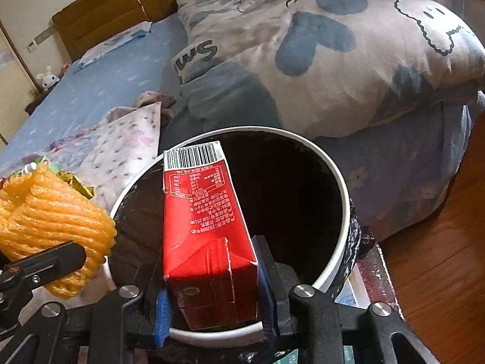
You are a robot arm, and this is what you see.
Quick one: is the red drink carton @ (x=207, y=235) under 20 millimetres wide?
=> Nope.
